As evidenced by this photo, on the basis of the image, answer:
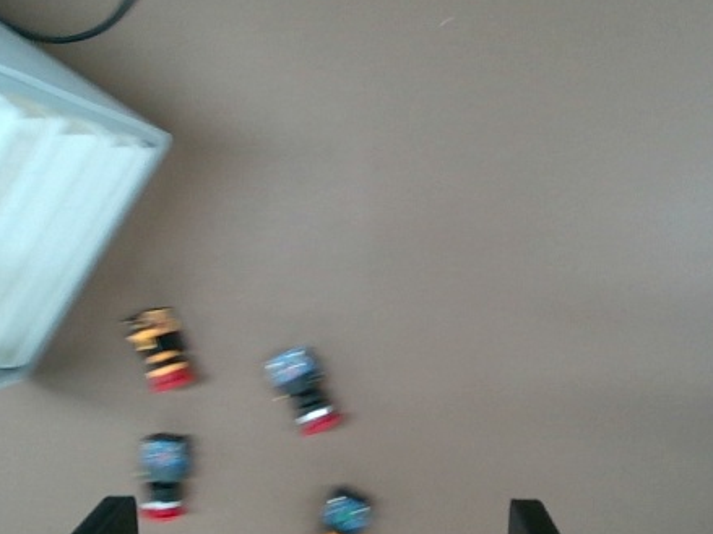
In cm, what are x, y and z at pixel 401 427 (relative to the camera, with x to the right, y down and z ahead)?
(4.2, 14.9, 57.7)

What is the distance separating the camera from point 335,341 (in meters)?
0.583

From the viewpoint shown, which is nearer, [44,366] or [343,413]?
[343,413]

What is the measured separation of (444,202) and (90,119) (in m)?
0.296

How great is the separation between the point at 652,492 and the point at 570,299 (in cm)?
18.9

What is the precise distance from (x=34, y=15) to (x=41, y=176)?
240 mm

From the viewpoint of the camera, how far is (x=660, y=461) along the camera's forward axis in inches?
21.61

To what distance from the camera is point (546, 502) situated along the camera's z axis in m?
0.562

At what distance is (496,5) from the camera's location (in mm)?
557

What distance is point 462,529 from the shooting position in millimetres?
573

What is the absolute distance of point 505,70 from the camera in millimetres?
558

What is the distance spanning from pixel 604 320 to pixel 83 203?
461mm

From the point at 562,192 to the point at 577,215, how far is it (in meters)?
0.024

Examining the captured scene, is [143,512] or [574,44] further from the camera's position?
[143,512]

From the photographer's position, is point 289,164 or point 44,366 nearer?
point 289,164

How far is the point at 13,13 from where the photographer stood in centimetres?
61.2

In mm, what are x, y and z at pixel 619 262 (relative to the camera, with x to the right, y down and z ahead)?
(231, -4, 549)

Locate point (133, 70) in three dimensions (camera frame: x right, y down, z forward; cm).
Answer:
(-20.9, -18.4, 60.0)

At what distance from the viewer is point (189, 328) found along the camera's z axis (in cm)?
60.1

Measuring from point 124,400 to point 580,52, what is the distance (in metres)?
0.530

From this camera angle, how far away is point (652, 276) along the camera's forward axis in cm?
54.6
